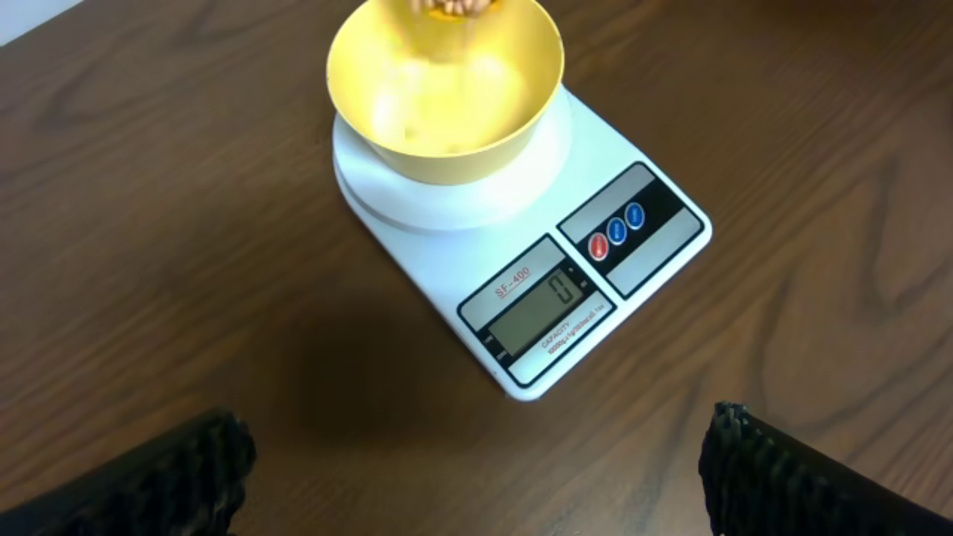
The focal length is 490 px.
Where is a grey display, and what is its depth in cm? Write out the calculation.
Location: (554, 297)
Opposite edges: (500, 342), (570, 281)
Apparent size = √((570 − 500)² + (342 − 281)²) = 93 px
True size ≈ 5.0 cm
Depth = focal length × true size ÷ apparent size = 490 × 5.0 ÷ 93 = 26.3 cm
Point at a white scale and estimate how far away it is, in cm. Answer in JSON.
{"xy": [538, 247], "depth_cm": 26.7}
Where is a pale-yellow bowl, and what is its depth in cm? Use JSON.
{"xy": [444, 84], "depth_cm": 28.8}
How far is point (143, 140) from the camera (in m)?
0.336
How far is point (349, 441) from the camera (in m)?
0.252
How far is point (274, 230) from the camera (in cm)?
30.3
